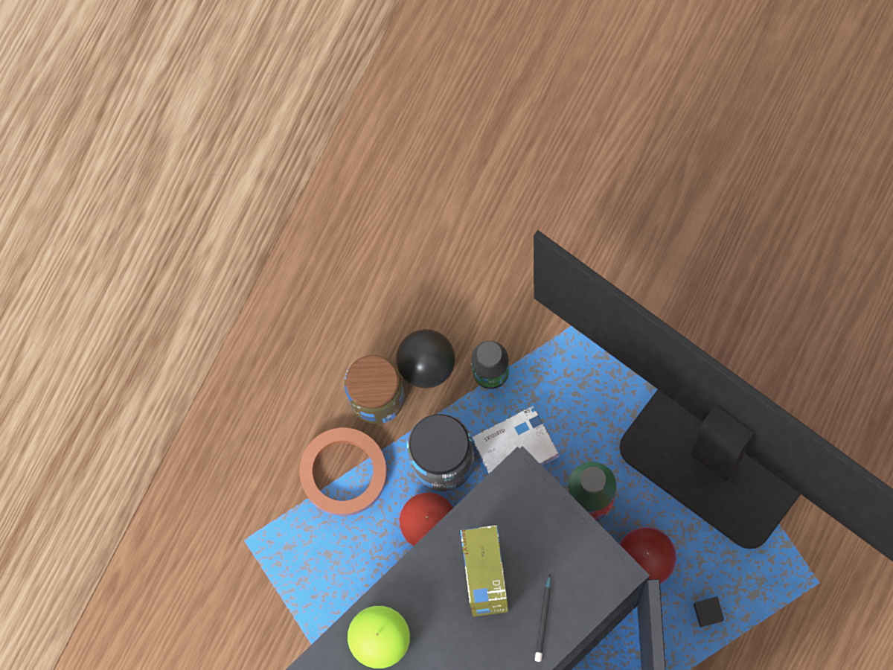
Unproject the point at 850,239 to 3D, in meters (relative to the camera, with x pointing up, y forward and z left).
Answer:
(0.121, 3.772, -0.509)

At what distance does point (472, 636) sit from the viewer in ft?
10.994

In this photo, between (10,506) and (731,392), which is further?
(10,506)

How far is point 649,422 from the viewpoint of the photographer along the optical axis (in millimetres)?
3727

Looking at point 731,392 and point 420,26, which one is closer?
point 731,392

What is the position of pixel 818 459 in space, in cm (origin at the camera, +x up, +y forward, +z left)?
(-13.9, 333.6, -41.4)

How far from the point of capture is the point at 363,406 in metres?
3.632

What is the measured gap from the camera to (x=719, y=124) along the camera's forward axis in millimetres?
3804

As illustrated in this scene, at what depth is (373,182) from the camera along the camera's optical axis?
12.480 ft

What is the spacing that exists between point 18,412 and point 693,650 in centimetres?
123.7

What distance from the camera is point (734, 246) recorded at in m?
3.775

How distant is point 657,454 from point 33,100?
1.302 meters

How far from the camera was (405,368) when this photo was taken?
12.133ft

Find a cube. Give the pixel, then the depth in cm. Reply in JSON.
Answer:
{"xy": [708, 612], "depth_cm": 366.2}

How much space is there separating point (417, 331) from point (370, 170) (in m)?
0.235

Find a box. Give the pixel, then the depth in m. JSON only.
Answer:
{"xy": [484, 570], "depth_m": 3.201}

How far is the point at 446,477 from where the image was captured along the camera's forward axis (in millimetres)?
3605

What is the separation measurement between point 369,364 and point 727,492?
47.5cm

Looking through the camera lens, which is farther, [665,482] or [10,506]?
[10,506]
